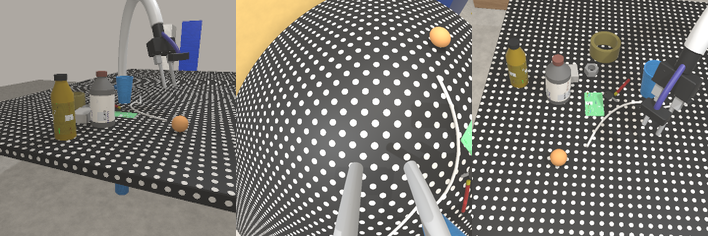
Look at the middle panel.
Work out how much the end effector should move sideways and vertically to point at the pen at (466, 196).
Roughly 174 millimetres right and 115 millimetres down.
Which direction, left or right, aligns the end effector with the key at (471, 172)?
Confirmed: right.
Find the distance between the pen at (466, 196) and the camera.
138 millimetres from the camera.
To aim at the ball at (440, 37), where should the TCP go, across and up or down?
Adjust 111 millimetres right and 162 millimetres up.
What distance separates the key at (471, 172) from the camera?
146 millimetres.
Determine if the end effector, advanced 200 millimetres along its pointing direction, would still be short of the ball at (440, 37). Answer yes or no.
No.
